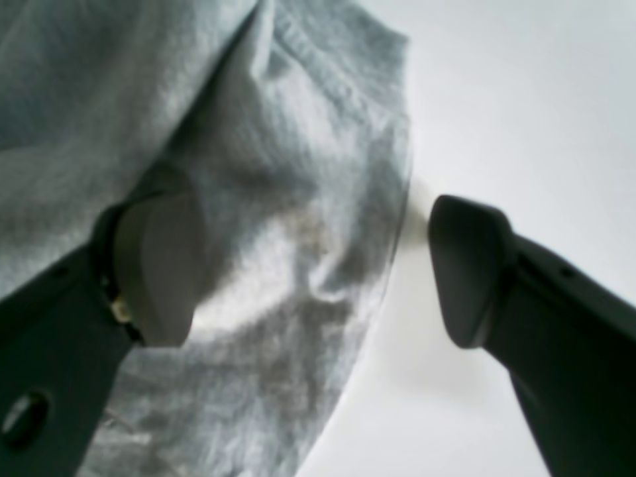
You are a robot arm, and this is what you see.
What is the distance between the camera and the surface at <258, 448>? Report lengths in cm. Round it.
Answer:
11 centimetres from the camera.
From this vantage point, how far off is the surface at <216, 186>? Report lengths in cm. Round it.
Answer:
The surface at <216, 186> sits about 11 centimetres away.
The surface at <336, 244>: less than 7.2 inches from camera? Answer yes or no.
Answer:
yes
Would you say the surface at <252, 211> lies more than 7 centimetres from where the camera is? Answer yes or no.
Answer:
yes
